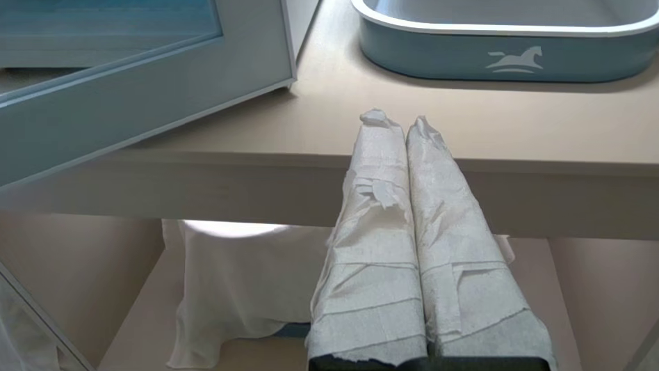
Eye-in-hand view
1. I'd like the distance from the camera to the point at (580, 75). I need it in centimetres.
around 44.2 cm
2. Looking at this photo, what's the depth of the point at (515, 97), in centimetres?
around 44.0 cm
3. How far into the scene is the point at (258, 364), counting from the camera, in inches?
around 31.2 in
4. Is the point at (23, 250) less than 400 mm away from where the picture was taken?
no
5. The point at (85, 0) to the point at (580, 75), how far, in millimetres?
around 587 mm
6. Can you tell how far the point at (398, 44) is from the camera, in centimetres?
around 47.0 cm
